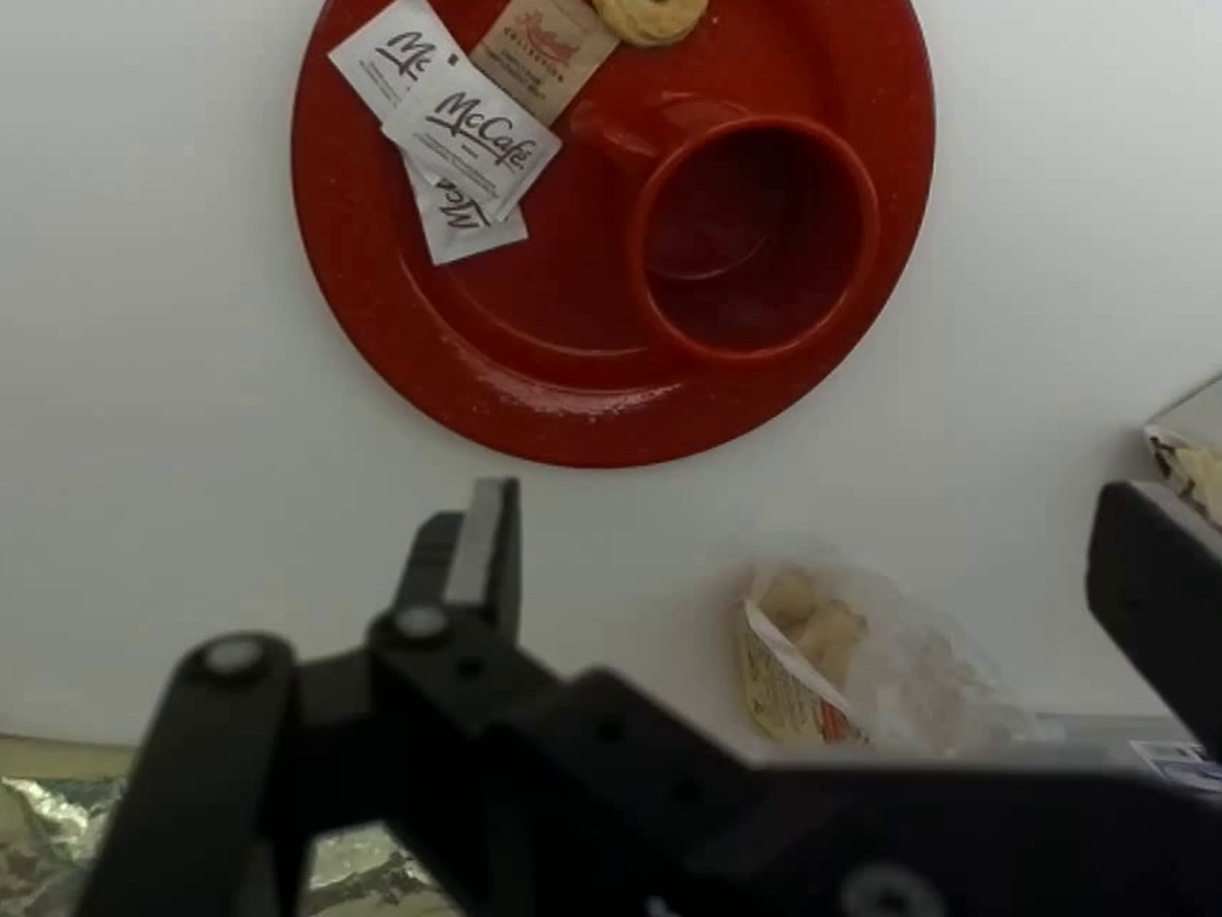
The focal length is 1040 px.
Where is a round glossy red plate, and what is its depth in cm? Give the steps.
Location: (364, 284)
Edges: (293, 181), (930, 181)
Size in the image = 930 - 293 = 637 px
Real size: about 25.7 cm
Distance from the camera = focal length * real size / size in the image = 1040 * 25.7 / 637 = 42.0 cm
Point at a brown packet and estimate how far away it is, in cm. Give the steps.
Location: (541, 43)
Edges: (506, 89), (582, 0)
Size in the image = sqrt((582 - 506)^2 + (89 - 0)^2) = 117 px
Real size: about 4.5 cm
Distance from the camera = focal length * real size / size in the image = 1040 * 4.5 / 117 = 40.0 cm
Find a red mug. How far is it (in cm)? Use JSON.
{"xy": [751, 243], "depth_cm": 45.2}
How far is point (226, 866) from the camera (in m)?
0.08
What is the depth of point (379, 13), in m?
0.38
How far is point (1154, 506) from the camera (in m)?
0.15
